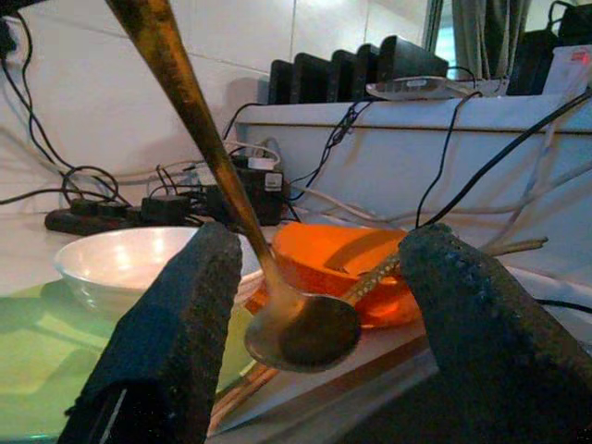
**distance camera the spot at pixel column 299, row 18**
Somewhere near 88.9 cm.

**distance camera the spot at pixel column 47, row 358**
Somewhere near 23.7 cm.

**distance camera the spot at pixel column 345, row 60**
Somewhere near 68.8 cm.

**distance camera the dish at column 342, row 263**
Somewhere near 44.3 cm.

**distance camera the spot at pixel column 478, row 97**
Somewhere near 43.8 cm.

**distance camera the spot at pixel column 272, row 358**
Somewhere near 14.2 cm.

